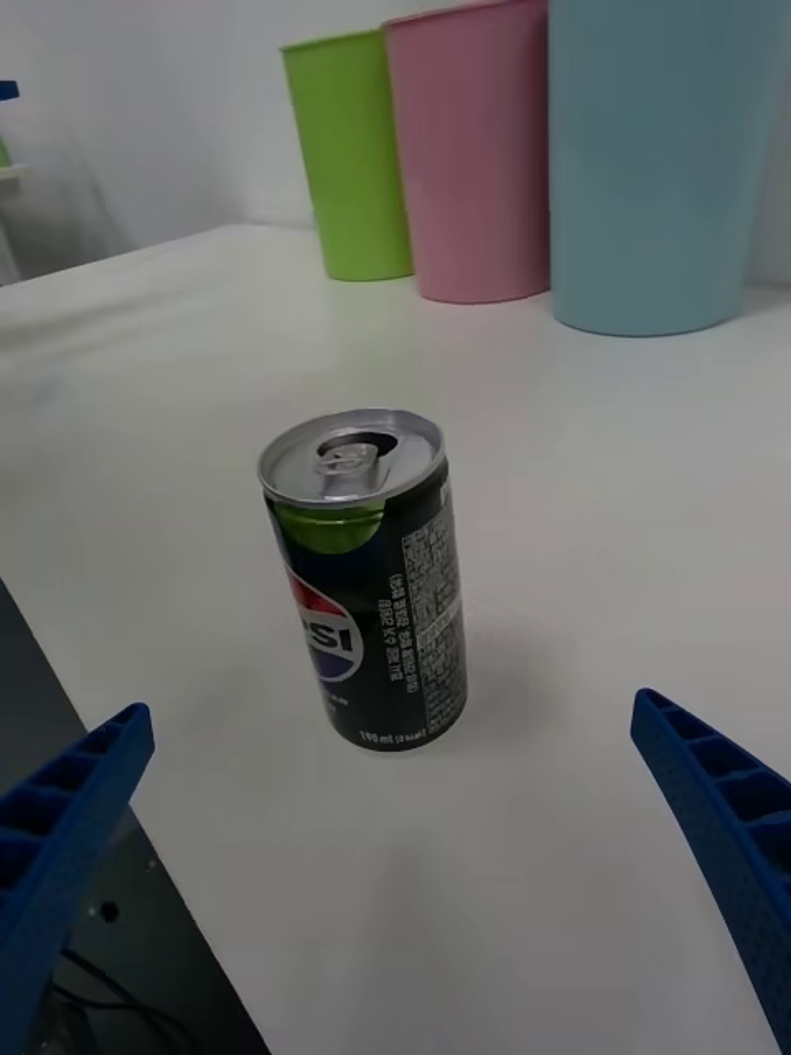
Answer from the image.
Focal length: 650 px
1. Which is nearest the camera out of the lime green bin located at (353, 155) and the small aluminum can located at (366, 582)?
small aluminum can
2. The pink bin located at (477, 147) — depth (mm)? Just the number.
526
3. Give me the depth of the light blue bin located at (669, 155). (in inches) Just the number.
16.4
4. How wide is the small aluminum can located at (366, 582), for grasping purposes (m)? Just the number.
0.049
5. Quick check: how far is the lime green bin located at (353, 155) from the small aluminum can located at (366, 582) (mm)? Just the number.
616
